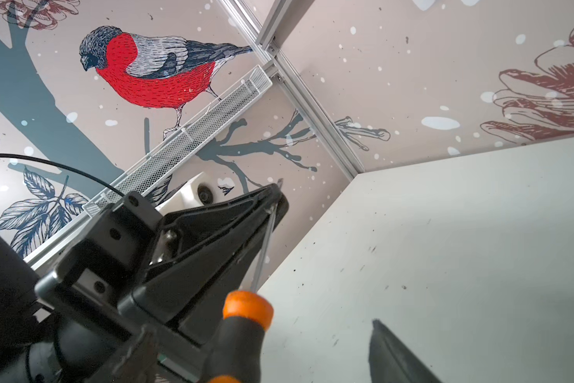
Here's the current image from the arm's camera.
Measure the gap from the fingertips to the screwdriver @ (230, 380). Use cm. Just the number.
2.2
